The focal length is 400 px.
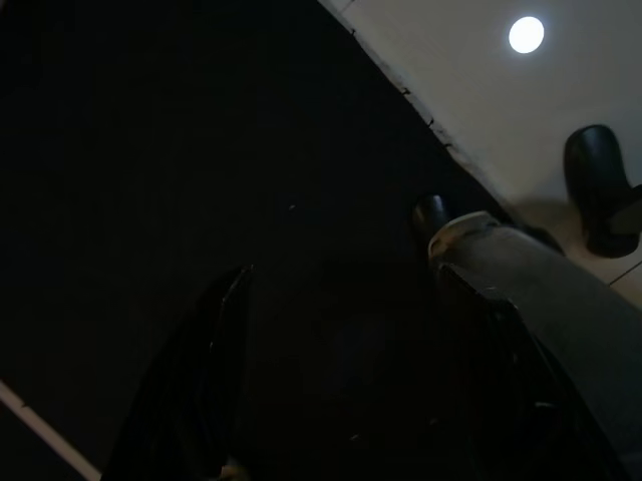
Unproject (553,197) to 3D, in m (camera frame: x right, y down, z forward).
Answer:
(0.314, -0.059, 0.543)

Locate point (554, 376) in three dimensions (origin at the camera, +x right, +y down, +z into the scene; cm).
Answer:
(4.1, 2.4, 7.0)

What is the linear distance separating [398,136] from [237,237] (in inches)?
10.81

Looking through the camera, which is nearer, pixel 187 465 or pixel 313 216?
pixel 187 465

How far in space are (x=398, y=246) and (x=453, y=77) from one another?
0.782ft

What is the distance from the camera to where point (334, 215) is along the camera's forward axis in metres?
0.576

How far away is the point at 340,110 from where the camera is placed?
554 mm

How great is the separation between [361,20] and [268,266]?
0.365 metres

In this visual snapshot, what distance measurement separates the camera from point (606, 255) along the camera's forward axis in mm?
517

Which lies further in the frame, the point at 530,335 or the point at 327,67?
the point at 327,67

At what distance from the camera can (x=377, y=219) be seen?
57.0cm

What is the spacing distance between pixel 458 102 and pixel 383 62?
0.376 feet

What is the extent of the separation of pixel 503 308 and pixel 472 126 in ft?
1.682

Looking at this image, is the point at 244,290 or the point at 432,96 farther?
the point at 432,96

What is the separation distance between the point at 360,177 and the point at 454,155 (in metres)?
0.131

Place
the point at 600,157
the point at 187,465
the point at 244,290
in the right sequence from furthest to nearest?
the point at 600,157
the point at 244,290
the point at 187,465

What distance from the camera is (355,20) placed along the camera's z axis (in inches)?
21.07

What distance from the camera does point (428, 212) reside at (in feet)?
1.759

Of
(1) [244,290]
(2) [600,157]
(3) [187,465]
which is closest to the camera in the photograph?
(3) [187,465]

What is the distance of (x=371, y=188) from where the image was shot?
564mm

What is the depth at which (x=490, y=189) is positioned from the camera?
1.799 ft

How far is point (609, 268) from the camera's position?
1.828ft

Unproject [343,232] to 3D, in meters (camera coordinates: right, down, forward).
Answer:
(0.030, -0.012, 0.579)
